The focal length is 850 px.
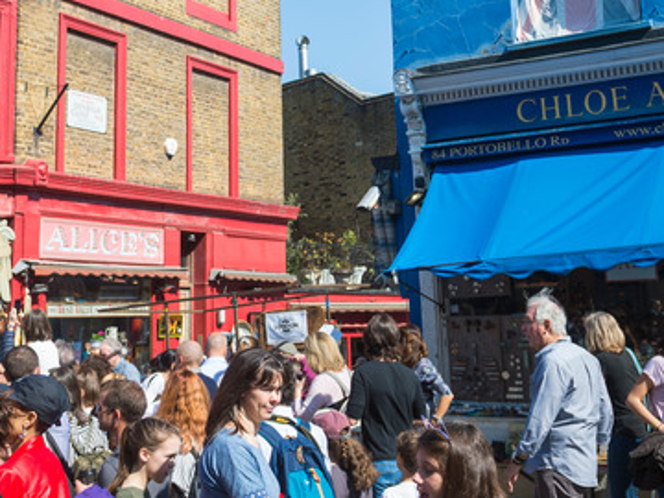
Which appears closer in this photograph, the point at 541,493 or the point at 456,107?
the point at 541,493

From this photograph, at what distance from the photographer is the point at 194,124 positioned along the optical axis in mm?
17129

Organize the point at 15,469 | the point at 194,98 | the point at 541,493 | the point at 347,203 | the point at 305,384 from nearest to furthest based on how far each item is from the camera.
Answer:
the point at 15,469 → the point at 541,493 → the point at 305,384 → the point at 194,98 → the point at 347,203

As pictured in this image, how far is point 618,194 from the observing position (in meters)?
8.79

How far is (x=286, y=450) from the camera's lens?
3862 millimetres

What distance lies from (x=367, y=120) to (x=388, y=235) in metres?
15.3

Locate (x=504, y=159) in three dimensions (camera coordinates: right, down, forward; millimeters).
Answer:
(1946, -1028, 9878)

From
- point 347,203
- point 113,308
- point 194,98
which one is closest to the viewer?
point 113,308

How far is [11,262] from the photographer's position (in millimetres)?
12924

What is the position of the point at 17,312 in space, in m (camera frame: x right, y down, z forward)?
(-4.92, 1.00, 12.96)

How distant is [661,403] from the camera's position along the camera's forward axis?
663cm

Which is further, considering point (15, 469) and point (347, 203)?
point (347, 203)

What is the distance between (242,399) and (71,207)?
444 inches

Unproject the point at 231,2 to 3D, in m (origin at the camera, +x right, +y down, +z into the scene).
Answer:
(-2.20, -5.39, 18.22)

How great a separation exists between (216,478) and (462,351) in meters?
6.68

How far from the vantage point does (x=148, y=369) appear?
1293 centimetres

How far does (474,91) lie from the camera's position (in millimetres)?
9944

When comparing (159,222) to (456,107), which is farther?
(159,222)

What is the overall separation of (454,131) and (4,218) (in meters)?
7.28

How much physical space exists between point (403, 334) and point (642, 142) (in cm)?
395

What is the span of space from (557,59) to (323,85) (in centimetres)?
1817

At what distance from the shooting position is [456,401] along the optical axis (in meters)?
9.72

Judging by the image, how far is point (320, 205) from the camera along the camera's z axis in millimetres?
26957
